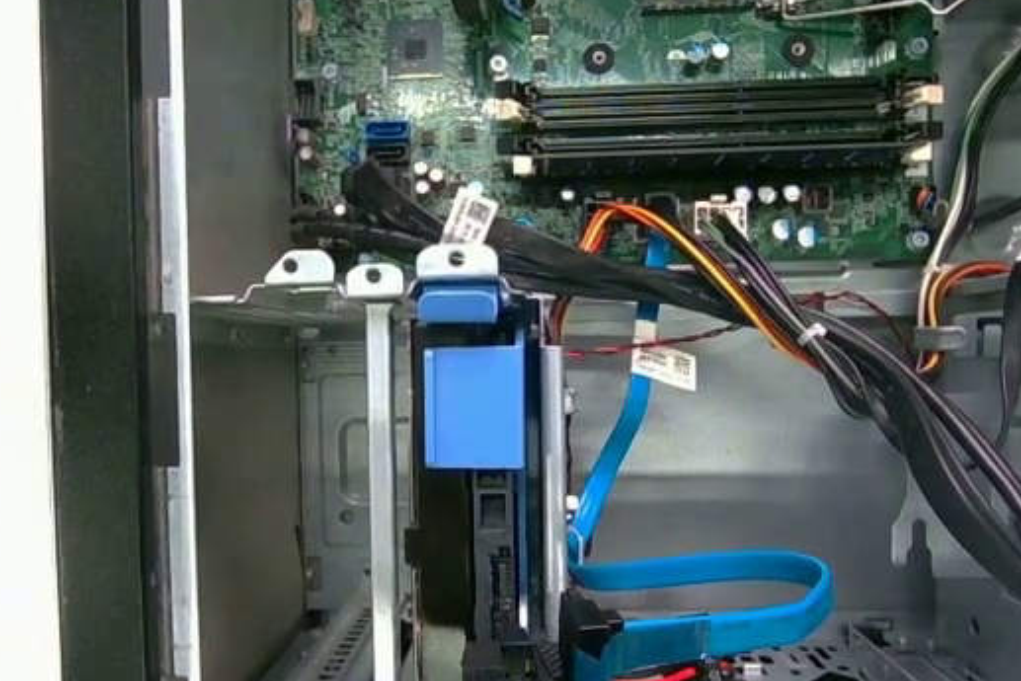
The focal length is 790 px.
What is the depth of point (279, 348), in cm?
29.9
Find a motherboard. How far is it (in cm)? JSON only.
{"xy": [567, 52], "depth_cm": 30.6}
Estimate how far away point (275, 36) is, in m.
0.291
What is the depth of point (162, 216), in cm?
16.3
